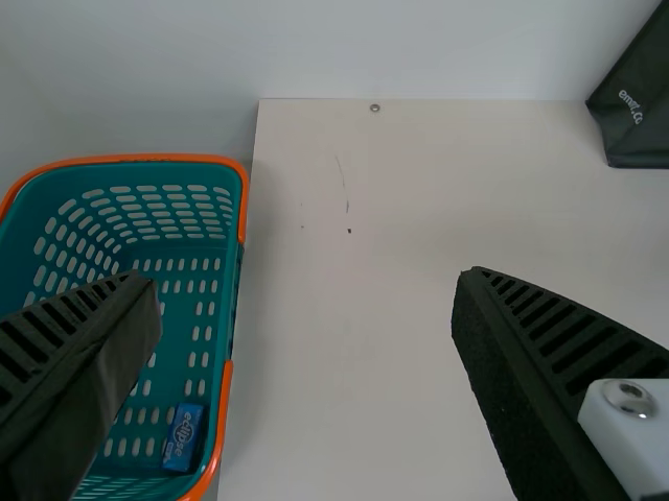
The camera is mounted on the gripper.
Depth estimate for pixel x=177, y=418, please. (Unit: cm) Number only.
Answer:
51.2
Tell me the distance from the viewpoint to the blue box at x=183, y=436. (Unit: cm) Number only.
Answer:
50.0
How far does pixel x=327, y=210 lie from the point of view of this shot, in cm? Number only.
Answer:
51.6
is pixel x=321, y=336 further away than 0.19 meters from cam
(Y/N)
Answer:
Y.
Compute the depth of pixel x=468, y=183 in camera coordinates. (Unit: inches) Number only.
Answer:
21.0
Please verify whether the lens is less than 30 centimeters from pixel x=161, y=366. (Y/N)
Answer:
N.
